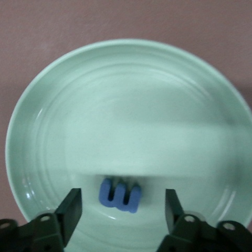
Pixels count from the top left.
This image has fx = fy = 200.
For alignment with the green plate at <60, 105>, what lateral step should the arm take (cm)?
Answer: left 5.2 cm
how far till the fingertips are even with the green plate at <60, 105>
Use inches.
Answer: 0.4 in
